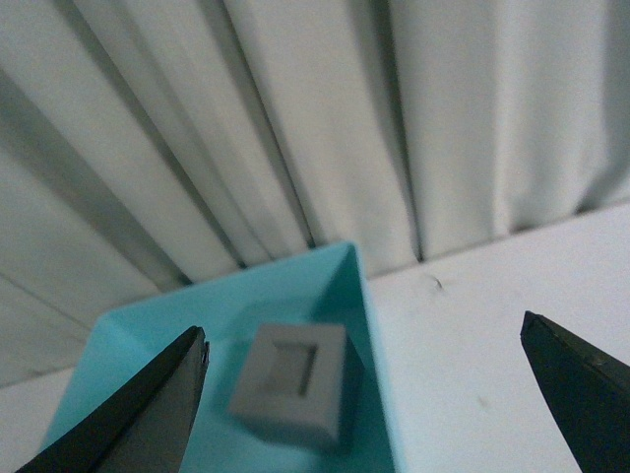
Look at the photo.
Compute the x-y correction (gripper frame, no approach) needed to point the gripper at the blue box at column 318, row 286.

left by 0.6 centimeters, down by 18.5 centimeters

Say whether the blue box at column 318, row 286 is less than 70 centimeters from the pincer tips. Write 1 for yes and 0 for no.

1

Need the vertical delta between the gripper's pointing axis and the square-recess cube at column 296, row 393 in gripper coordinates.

down by 19.8 centimeters

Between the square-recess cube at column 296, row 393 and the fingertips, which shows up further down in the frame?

the square-recess cube at column 296, row 393

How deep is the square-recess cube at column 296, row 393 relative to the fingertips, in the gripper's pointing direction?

13.8 centimeters

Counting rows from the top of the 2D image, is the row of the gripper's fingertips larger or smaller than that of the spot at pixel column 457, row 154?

larger

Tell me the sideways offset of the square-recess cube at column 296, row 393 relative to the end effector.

left by 2.4 centimeters

